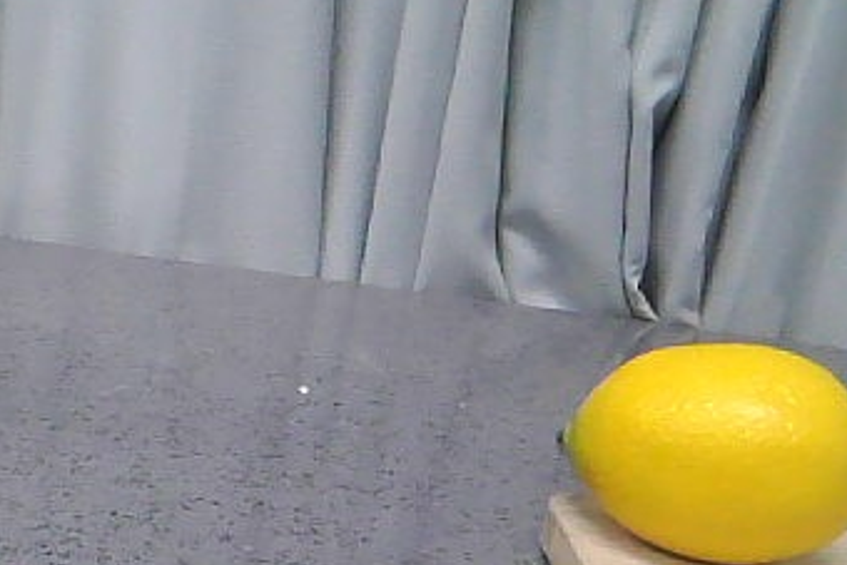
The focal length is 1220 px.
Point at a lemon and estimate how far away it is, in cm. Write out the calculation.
Pixel: (731, 454)
Opposite edges: (627, 526), (830, 374)
Size in pixels = √((830 − 627)² + (526 − 374)²) = 254 px
Physical size ≈ 7.5 cm
Depth = focal length × physical size ÷ size in pixels = 1220 × 7.5 ÷ 254 = 36.0 cm
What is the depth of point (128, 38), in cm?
70.2
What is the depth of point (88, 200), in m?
0.723
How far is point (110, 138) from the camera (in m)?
0.716
